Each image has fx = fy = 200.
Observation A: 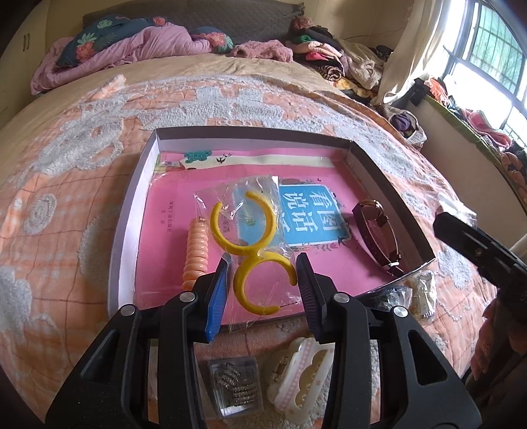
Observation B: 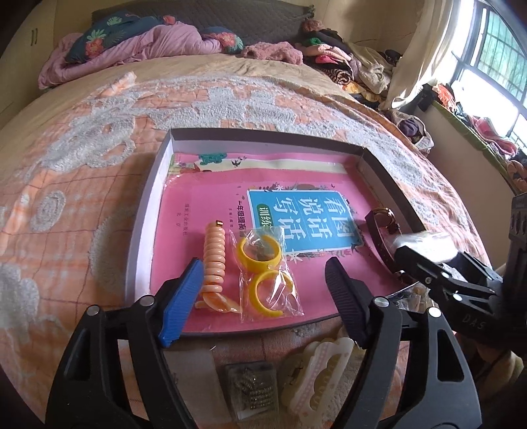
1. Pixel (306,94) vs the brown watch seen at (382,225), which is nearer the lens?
the brown watch seen at (382,225)
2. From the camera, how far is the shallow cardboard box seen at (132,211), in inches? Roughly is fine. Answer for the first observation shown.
6 inches
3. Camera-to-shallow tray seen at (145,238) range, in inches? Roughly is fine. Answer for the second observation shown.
6 inches
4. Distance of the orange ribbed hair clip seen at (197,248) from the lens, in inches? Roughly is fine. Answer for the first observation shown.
6 inches
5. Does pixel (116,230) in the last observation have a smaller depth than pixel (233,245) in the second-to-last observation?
no
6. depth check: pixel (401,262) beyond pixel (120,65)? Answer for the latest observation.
no
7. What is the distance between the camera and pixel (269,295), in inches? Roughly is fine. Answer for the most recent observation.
6 inches
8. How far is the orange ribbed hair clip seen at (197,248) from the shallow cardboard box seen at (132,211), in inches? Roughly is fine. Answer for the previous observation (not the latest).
3 inches
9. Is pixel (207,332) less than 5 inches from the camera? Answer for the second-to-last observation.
yes
